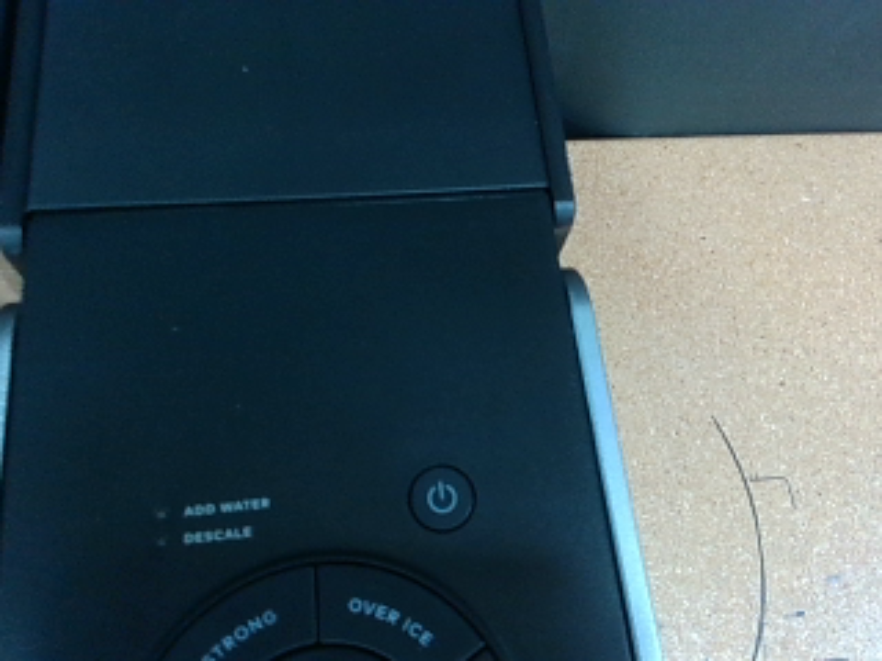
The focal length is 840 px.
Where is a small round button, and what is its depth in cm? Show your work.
Position in the image: (442, 494)
Edge pixels: (442, 466), (442, 530)
Span in the image = 530 - 466 = 64 px
Physical span ≈ 1.1 cm
Depth = focal length × physical span / span in the image = 840 × 1.1 / 64 = 14.4 cm
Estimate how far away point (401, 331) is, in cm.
16.8
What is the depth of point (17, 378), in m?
0.158
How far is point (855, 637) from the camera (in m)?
0.454
